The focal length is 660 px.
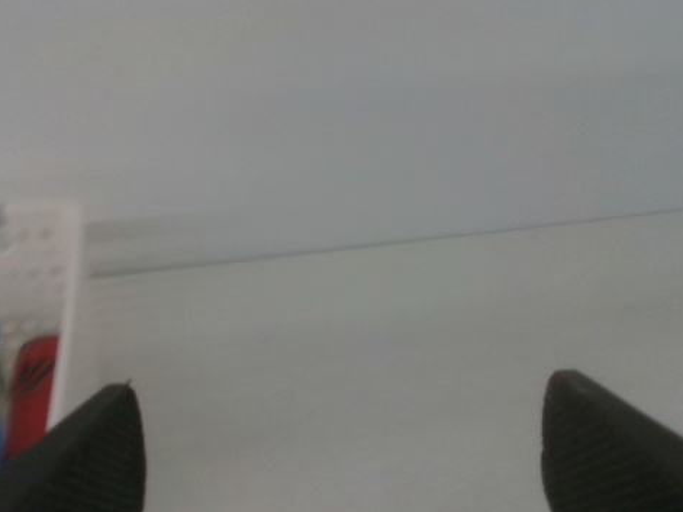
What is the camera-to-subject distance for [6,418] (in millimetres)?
404

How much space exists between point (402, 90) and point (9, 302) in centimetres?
36.8

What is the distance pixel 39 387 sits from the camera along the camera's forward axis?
449 mm

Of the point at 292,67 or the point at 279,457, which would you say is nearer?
the point at 279,457

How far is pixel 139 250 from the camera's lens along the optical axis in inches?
25.00

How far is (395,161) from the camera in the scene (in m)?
0.635

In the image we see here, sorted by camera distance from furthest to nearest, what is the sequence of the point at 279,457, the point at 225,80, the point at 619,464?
the point at 225,80 → the point at 279,457 → the point at 619,464

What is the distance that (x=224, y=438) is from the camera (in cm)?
48.4

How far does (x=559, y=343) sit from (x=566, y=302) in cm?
5.8

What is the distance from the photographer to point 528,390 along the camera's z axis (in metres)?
0.530

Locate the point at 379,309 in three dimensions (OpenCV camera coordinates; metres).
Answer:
(0.034, 0.049, 0.603)

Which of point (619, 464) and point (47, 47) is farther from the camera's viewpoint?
point (47, 47)

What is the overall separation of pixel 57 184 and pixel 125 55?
0.137m

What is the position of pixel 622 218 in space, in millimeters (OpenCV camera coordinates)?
(308, -41, 733)

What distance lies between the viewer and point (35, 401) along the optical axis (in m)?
0.440

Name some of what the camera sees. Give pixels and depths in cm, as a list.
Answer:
- dustbin (54,244): 46.4 cm
- red soda can (36,376): 45.8 cm

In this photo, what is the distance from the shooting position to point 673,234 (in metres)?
0.707

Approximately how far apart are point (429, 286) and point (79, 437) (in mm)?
551
